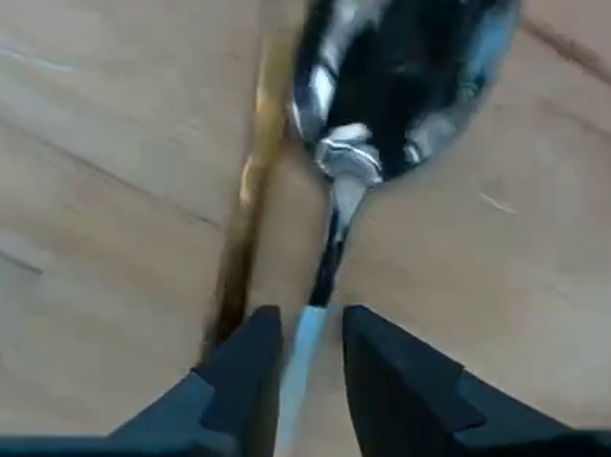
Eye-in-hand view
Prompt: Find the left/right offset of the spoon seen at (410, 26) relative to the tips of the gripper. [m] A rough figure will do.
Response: right: 0.01

